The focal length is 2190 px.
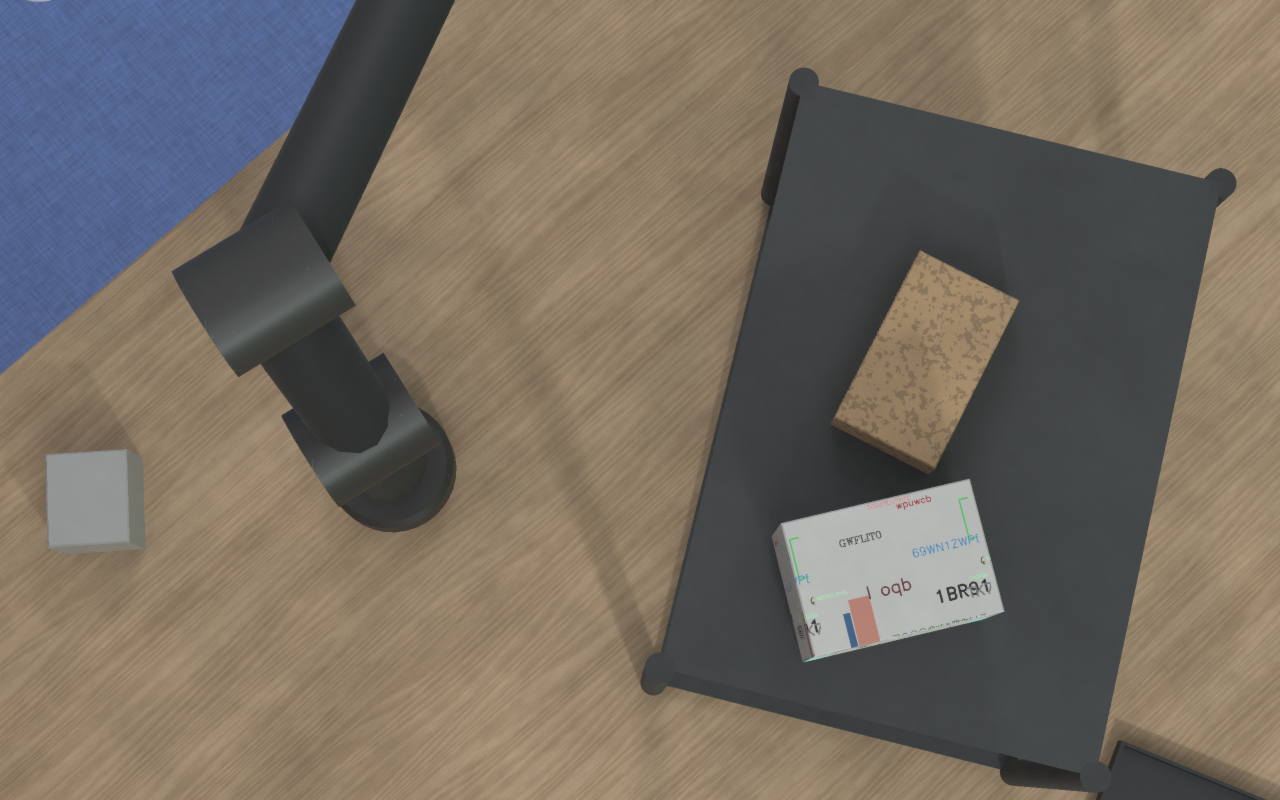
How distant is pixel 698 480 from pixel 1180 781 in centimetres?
37.2

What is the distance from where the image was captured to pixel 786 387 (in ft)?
4.002

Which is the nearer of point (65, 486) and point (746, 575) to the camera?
point (746, 575)

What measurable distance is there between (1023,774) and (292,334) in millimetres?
551

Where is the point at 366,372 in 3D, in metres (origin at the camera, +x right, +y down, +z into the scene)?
(-0.150, -0.015, 1.205)

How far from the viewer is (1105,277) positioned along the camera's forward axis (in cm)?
123.1

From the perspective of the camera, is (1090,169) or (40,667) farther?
(40,667)

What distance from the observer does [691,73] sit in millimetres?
1511

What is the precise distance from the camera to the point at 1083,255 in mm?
1233

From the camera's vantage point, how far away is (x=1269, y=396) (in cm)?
147.9

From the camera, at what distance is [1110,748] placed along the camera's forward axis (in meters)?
1.441

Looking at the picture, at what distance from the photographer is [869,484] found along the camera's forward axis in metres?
1.212

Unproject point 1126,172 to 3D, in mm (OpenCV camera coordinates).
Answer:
(275, -129, 1241)

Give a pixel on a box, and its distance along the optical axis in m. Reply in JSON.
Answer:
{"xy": [925, 362], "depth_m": 1.196}

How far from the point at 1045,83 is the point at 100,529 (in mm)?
703

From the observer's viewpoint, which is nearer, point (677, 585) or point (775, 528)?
point (775, 528)

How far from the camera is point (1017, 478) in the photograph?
121.3 centimetres

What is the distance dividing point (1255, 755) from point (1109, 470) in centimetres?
33.2
